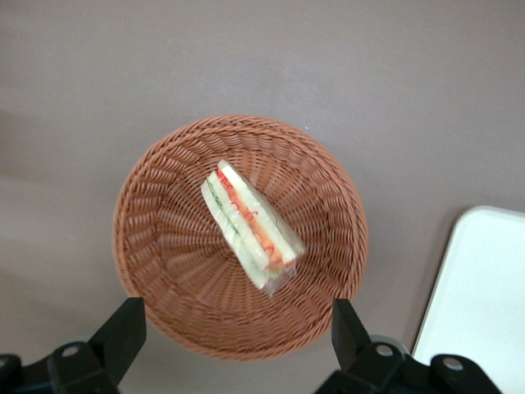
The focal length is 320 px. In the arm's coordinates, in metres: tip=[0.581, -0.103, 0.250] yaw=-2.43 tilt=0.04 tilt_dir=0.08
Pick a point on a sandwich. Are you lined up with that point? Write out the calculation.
Sandwich: pixel (250, 226)
Where the gripper would land: (256, 234)
Gap right in the image ≈ -0.006 m
Gap up in the image ≈ 0.007 m
Image right, in the arm's axes = (cos(yaw), sin(yaw)) = (cos(-2.43), sin(-2.43)) = (-0.757, -0.653)
Image up, in the arm's axes = (-sin(yaw), cos(yaw)) = (0.653, -0.757)
Move = gap right × image right + gap up × image up = -0.006 × (-0.757, -0.653) + 0.007 × (0.653, -0.757) = (0.009, -0.001) m
New position = tip + move = (0.581, -0.103) + (0.009, -0.001) = (0.590, -0.104) m
Distance to move = √(0.009² + (-0.001)²) = 0.009 m
Lined up (within 0.02 m)? 0.009 < 0.02, so yes
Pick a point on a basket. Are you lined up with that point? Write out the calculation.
Basket: pixel (164, 246)
Where the gripper would land: (256, 234)
Gap right in the image ≈ -0.125 m
Gap up in the image ≈ -0.040 m
Image right, in the arm's axes = (cos(yaw), sin(yaw)) = (cos(-2.43), sin(-2.43)) = (-0.757, -0.653)
Image up, in the arm's axes = (-sin(yaw), cos(yaw)) = (0.653, -0.757)
Move = gap right × image right + gap up × image up = -0.125 × (-0.757, -0.653) + (-0.040) × (0.653, -0.757) = (0.069, 0.112) m
New position = tip + move = (0.581, -0.103) + (0.069, 0.112) = (0.650, 0.009) m
Distance to move = √(0.069² + 0.112²) = 0.132 m
Lined up (within 0.02 m)? 0.132 ≥ 0.02, so no
